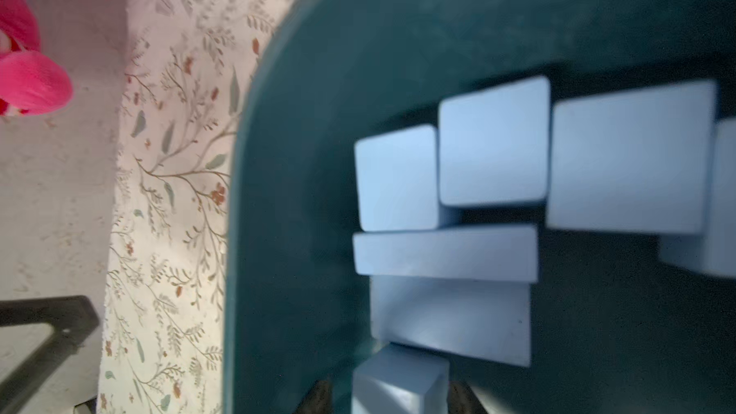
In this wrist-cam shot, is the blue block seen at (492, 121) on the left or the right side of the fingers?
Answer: Right
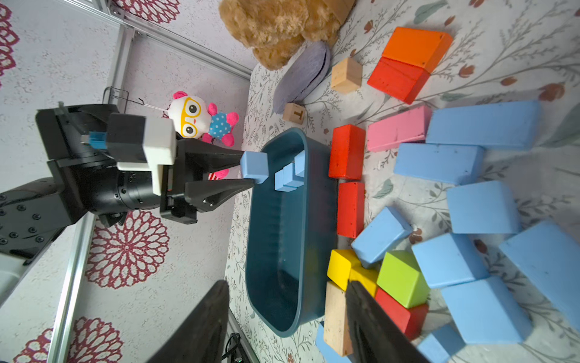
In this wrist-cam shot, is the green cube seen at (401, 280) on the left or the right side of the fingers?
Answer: Right
